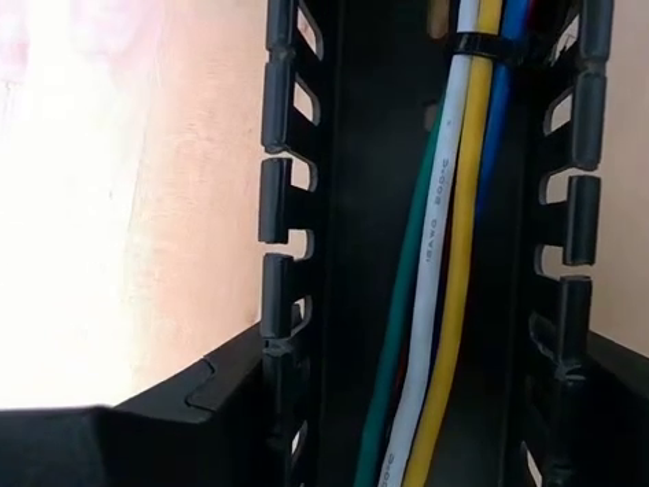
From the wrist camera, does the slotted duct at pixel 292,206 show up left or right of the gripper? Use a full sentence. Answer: The slotted duct at pixel 292,206 is positioned to the gripper's left.
